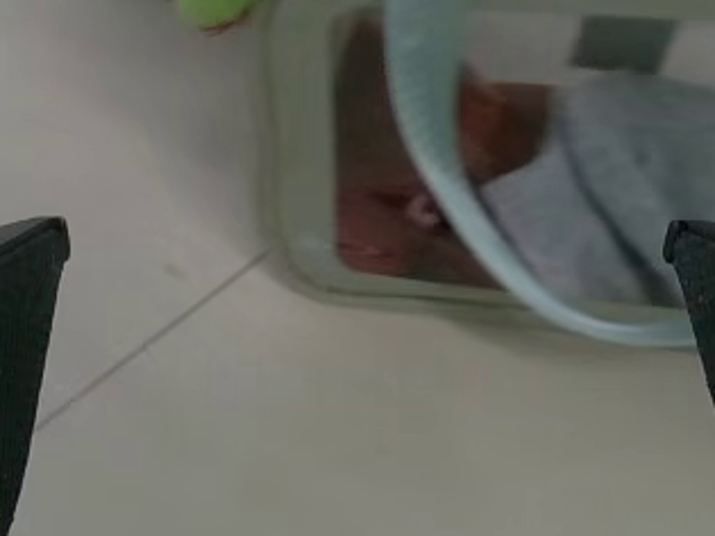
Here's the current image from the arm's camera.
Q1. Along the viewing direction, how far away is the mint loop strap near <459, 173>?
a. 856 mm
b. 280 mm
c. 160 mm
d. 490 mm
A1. b.

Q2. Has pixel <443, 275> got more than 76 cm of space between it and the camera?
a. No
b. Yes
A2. a.

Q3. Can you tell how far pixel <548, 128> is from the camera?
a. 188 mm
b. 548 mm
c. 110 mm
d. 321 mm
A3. d.

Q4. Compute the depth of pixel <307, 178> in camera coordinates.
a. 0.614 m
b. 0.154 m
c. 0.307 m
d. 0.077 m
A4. c.

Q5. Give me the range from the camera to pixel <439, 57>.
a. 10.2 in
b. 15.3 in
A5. a.

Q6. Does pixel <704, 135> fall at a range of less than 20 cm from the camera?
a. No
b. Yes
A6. a.

